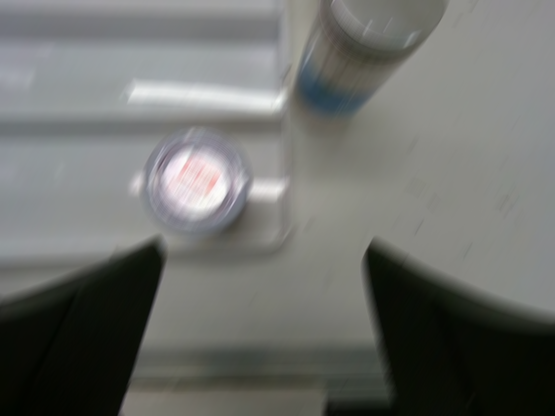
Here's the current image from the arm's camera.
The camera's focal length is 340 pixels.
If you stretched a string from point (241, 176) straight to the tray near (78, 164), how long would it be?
6.6 inches.
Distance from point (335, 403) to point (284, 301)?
4.0 inches.
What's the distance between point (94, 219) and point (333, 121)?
8.4 inches.
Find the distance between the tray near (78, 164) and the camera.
11.1 inches.
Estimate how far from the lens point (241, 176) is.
7.8 inches.
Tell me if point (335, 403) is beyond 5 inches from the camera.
Yes.
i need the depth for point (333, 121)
10.8 inches.
